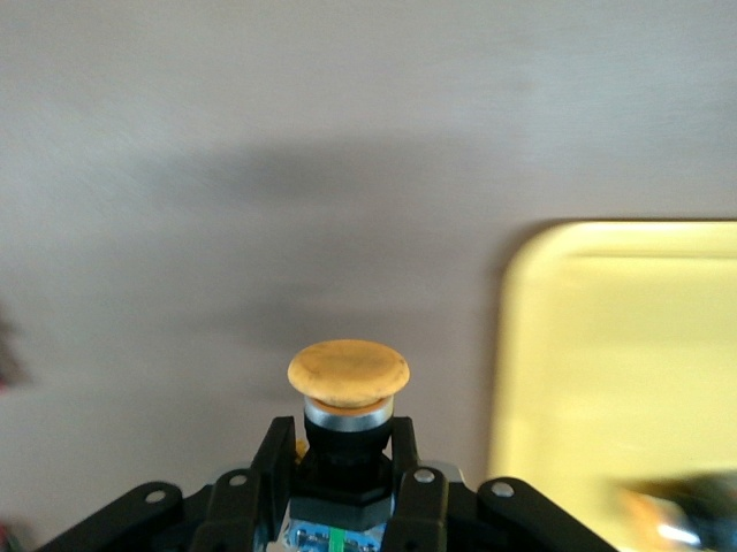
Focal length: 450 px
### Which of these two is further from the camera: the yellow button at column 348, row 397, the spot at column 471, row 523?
The yellow button at column 348, row 397.

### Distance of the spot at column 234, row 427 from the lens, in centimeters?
30.9 centimeters.

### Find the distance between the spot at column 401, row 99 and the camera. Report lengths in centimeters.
Around 23.3 centimeters.

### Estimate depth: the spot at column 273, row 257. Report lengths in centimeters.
It's about 26.9 centimeters away.

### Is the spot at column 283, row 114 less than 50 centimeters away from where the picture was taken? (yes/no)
Yes

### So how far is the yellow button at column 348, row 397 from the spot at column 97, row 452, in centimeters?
Around 30.4 centimeters.

